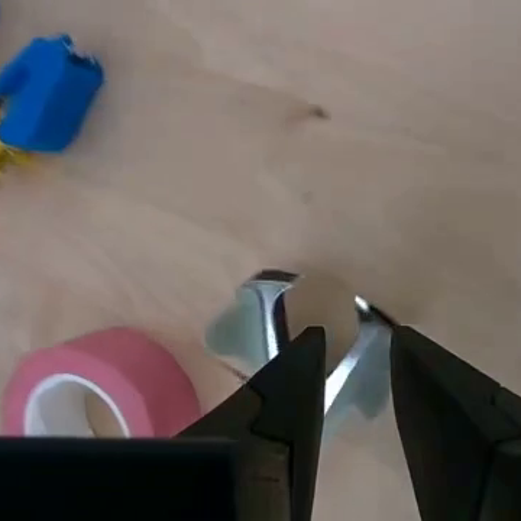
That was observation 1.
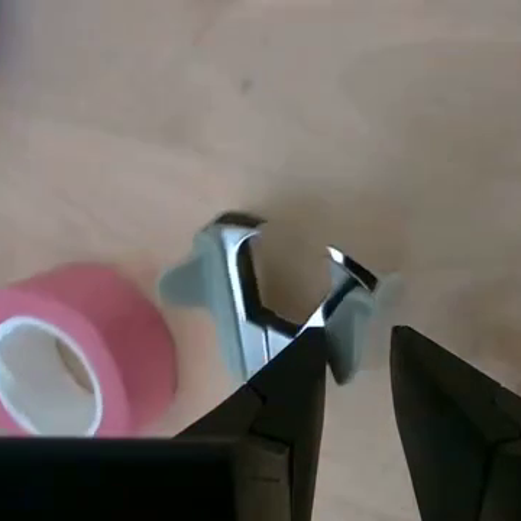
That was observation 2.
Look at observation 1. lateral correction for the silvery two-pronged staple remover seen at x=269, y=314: left
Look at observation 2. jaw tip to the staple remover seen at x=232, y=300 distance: 0.041 metres
